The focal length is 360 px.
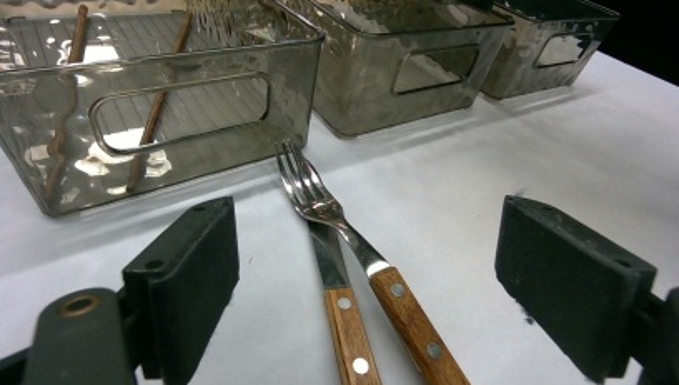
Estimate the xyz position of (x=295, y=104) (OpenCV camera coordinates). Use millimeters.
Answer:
(-26, -52, 214)

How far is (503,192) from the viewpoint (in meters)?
0.249

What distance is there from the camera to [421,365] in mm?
139

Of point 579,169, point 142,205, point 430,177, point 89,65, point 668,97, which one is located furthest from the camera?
point 668,97

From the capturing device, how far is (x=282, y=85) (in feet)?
0.650

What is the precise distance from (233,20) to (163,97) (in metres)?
0.087

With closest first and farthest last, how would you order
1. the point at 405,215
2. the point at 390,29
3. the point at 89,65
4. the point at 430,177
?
the point at 89,65 < the point at 405,215 < the point at 430,177 < the point at 390,29

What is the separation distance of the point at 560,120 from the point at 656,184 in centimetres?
9.4

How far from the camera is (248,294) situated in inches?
6.47

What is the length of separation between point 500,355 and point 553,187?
0.499ft

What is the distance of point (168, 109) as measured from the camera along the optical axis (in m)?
0.251

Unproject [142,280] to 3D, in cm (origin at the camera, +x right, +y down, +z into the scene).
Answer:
(-3.5, 1.6, 6.4)

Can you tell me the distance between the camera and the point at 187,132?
0.775 ft

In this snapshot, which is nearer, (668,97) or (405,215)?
(405,215)

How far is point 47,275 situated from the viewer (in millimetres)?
155

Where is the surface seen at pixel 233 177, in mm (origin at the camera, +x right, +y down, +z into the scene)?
(-63, -9, 217)

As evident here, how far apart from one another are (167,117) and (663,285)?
0.325 meters

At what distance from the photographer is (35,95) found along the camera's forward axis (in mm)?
135

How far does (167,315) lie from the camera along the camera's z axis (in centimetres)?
6.5

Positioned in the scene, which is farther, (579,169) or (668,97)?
(668,97)

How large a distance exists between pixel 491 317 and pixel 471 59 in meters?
0.201

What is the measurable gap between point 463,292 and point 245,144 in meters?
0.145

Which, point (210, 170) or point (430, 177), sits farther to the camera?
point (430, 177)
